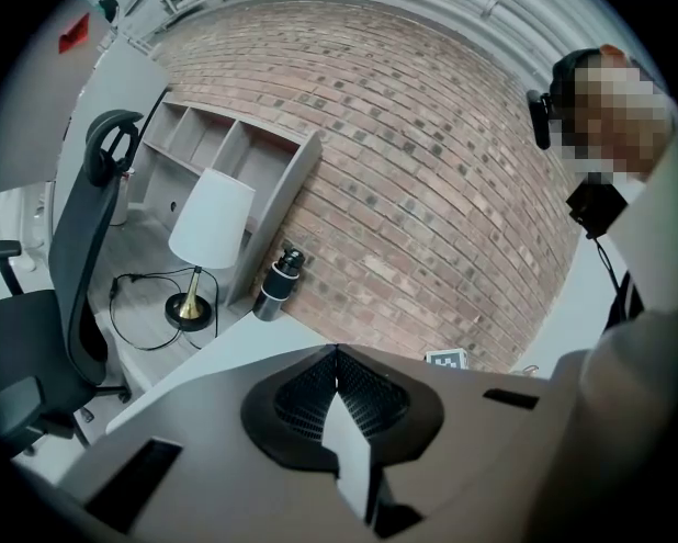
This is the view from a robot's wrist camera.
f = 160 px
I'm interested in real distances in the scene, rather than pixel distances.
**Question:** What distance separates point [319, 274] from point [325, 236]? A rough figure will do.
**Answer:** 14 cm

**Question:** Verify: point [239, 147] has smaller depth from the camera than point [213, 370]. (Y/N)
**Answer:** N

**Question:** I need the actual distance from point [316, 204] to point [485, 287], not the on-screen one. A rough figure will do.
**Answer:** 73 cm

**Question:** Quick one: depth of point [485, 287]? A rough figure will do.
**Answer:** 54 cm

**Question:** Point [316, 204] is how far from the camera? A rough figure will do.
**Answer:** 54 cm

